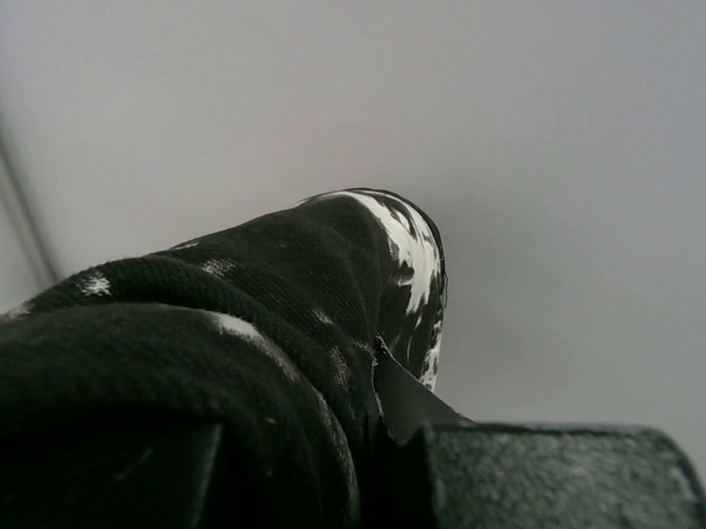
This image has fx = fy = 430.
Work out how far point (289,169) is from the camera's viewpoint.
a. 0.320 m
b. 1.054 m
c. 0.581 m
a
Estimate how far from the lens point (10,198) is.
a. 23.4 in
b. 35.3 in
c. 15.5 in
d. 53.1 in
a
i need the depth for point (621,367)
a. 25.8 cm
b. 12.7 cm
a
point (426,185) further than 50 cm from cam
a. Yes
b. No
b
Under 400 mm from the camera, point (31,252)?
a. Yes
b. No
b
